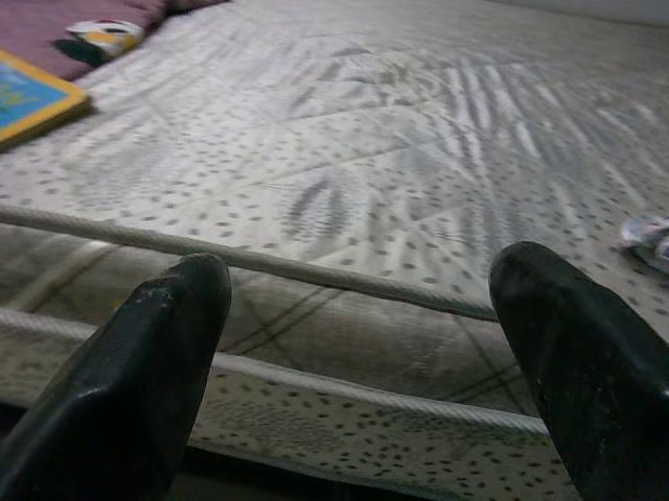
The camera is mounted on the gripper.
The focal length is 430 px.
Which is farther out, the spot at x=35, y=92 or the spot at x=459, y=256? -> the spot at x=35, y=92
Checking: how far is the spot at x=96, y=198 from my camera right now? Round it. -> 12 in
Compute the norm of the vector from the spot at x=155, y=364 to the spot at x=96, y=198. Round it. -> 12 in
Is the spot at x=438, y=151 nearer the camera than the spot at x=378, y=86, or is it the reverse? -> the spot at x=438, y=151
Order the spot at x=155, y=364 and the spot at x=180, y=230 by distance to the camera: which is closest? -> the spot at x=155, y=364
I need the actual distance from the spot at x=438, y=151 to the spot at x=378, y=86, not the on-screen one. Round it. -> 8 in
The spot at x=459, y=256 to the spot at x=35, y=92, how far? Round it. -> 16 in
